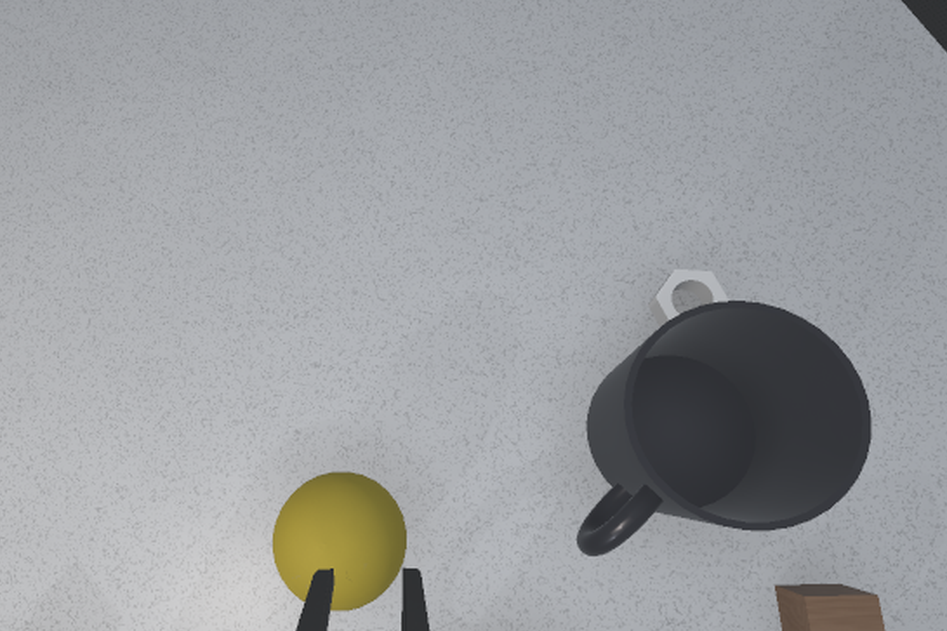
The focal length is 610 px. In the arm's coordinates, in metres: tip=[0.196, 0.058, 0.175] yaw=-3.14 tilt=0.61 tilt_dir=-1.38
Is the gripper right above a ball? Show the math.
Ball: at (341, 538)
Spot straight below the gripper: (442, 517)
Gap right in the image ~ -0.041 m
Gap up in the image ~ -0.005 m
Image right, in the arm's axes = (cos(yaw), sin(yaw)) = (cos(-3.14), sin(-3.14)) = (-1.000, -0.002)
Image up, in the arm's axes = (-sin(yaw), cos(yaw)) = (0.002, -1.000)
Move = gap right * image right + gap up * image up = -0.041 * (-1.000, -0.002) + (-0.005) * (0.002, -1.000) = (0.041, 0.005) m
New position = tip + move = (0.196, 0.058) + (0.041, 0.005) = (0.237, 0.063) m
Length of the move = sqrt(0.041**2 + 0.005**2) = 0.041 m
Lined up (within 0.02 m)? 0.041 >= 0.02, so no
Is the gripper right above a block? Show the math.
Block: at (833, 626)
Spot straight below the gripper: (442, 517)
Gap right in the image ~ 0.174 m
Gap up in the image ~ -0.045 m
Image right, in the arm's axes = (cos(yaw), sin(yaw)) = (cos(-3.14), sin(-3.14)) = (-1.000, -0.002)
Image up, in the arm's axes = (-sin(yaw), cos(yaw)) = (0.002, -1.000)
Move = gap right * image right + gap up * image up = 0.174 * (-1.000, -0.002) + (-0.045) * (0.002, -1.000) = (-0.174, 0.045) m
New position = tip + move = (0.196, 0.058) + (-0.174, 0.045) = (0.022, 0.103) m
Length of the move = sqrt((-0.174)**2 + 0.045**2) = 0.180 m
Lined up (within 0.02 m)? 0.180 >= 0.02, so no
